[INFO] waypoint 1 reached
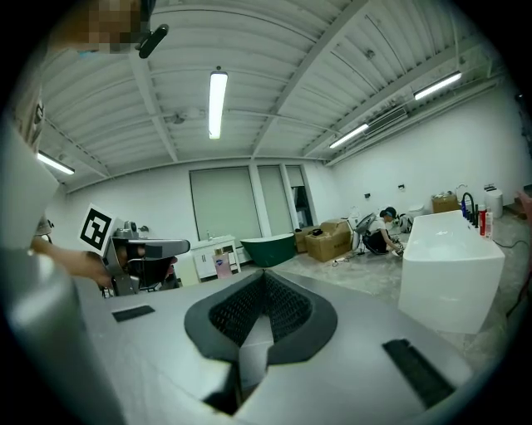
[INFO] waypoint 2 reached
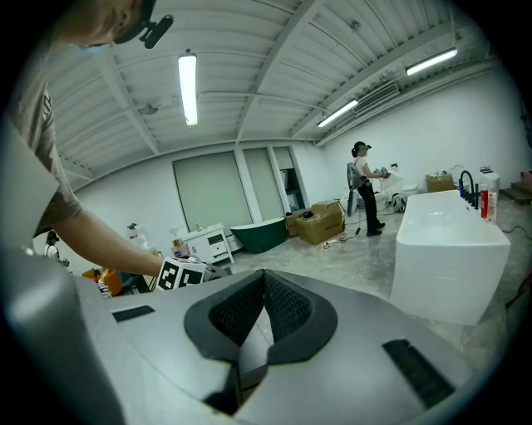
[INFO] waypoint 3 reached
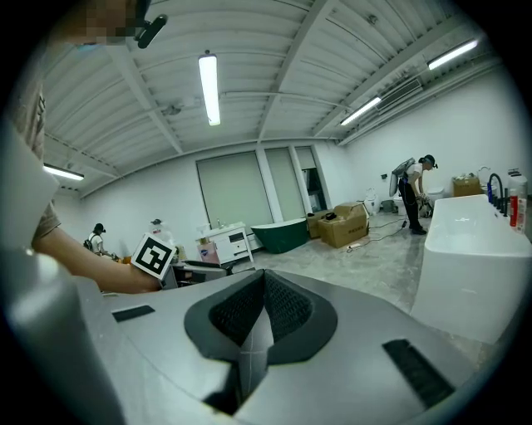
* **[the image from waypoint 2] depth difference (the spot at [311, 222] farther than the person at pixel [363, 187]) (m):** 0.54
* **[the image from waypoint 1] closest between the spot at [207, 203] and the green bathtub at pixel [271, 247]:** green bathtub at pixel [271, 247]
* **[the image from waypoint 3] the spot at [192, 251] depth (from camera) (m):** 2.61
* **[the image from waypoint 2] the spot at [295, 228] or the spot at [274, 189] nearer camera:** spot at [295, 228]
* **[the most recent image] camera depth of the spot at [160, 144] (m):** 2.07
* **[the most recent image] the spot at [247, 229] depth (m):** 3.06
